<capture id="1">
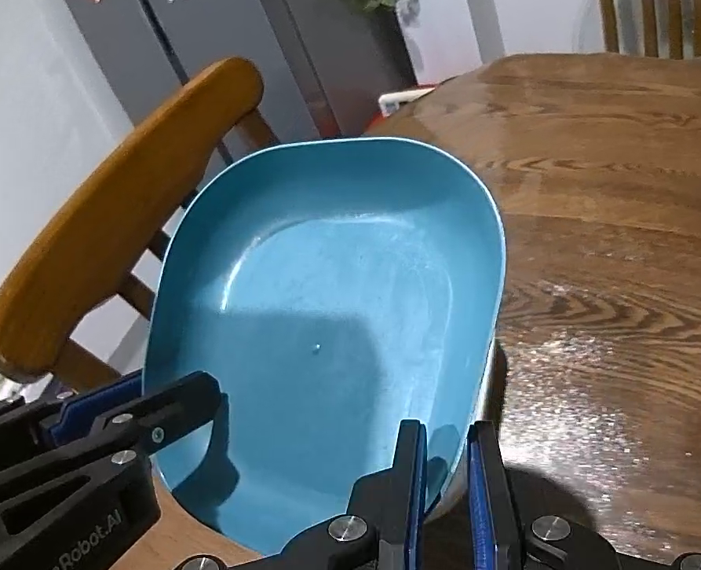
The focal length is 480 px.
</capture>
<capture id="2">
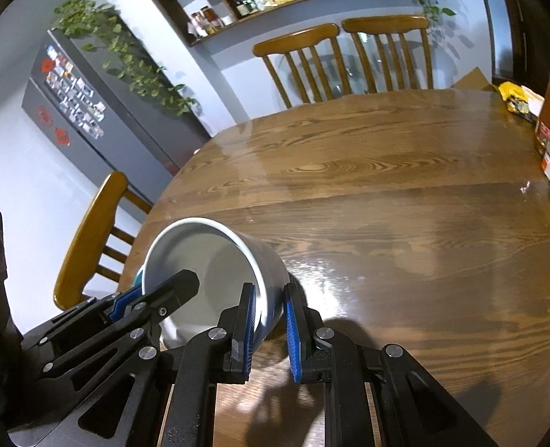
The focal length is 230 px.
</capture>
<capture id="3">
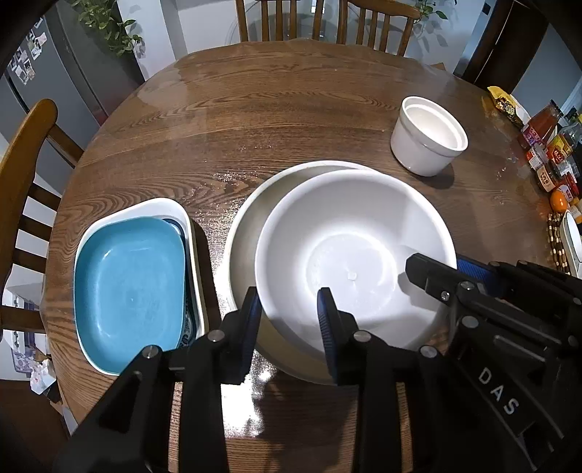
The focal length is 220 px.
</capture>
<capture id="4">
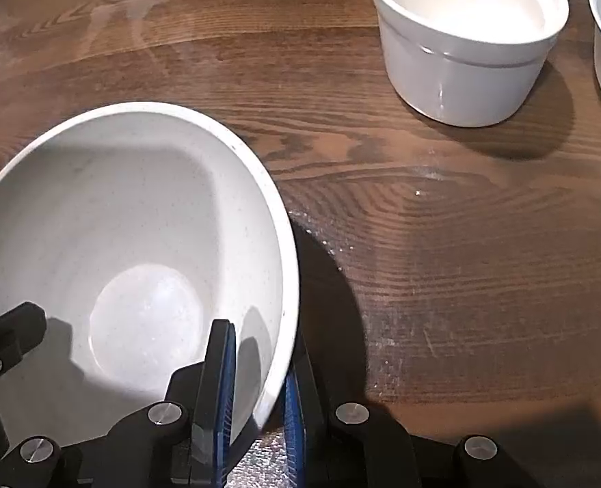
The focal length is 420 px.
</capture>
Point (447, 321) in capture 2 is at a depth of 179 mm.
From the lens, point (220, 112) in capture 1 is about 529 mm away.
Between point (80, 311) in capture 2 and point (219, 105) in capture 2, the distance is 1402 mm.
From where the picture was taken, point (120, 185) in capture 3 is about 205 mm away.
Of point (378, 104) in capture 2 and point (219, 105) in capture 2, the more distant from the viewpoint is point (219, 105) in capture 2.
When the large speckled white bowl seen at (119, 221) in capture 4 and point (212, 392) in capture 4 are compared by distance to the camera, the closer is point (212, 392) in capture 4.
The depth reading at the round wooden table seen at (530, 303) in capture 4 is 146 mm.
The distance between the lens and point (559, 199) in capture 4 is 160 mm.
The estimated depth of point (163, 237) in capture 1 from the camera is 508 mm.
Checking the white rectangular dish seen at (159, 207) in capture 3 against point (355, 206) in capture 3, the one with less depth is point (355, 206) in capture 3.
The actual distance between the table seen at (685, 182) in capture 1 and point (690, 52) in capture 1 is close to 893 mm.
